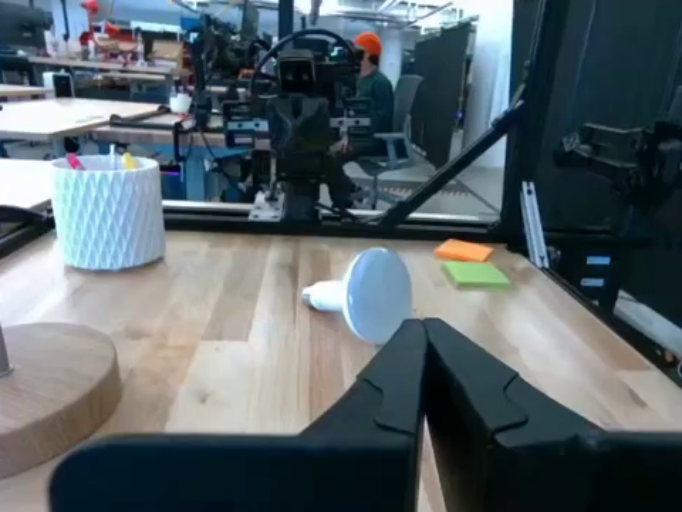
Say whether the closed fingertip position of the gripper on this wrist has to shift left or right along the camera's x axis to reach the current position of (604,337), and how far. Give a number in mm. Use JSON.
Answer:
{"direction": "right", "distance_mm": 270}

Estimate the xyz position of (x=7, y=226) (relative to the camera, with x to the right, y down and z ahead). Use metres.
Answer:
(-0.450, -0.039, 0.666)

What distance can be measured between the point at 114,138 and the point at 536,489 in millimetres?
2225

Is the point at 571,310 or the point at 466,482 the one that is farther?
the point at 571,310

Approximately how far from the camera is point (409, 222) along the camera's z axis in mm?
804

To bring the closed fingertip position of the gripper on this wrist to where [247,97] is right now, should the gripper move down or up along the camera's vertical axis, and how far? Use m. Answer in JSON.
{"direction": "up", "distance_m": 0.217}

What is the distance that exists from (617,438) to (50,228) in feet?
2.66

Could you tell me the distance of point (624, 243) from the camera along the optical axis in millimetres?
728

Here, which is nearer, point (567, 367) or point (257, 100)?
point (567, 367)

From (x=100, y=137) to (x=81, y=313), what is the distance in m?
1.74

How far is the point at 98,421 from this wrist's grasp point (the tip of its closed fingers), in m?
0.31

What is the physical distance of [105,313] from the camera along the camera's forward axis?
492 mm

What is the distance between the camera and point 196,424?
343mm

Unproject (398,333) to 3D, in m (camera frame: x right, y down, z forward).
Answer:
(0.012, 0.016, 0.094)

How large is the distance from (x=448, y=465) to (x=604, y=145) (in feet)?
2.31

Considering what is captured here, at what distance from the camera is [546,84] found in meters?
0.67

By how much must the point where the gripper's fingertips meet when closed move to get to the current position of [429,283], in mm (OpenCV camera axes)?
(96, 16, 488)

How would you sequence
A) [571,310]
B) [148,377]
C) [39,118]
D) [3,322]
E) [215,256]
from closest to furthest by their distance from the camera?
1. [148,377]
2. [3,322]
3. [571,310]
4. [215,256]
5. [39,118]

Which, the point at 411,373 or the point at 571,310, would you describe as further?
the point at 571,310

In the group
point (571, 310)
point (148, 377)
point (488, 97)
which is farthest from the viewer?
point (488, 97)

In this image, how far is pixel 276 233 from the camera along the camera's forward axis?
0.75 m

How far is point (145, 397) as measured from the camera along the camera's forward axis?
1.211 ft

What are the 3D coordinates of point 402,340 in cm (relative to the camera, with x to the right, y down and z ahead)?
(1.2, 1.7, 9.0)

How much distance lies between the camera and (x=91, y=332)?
1.281 feet

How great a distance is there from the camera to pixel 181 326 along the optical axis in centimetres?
47.3

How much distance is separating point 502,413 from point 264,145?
0.56 metres

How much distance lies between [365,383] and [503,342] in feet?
1.43
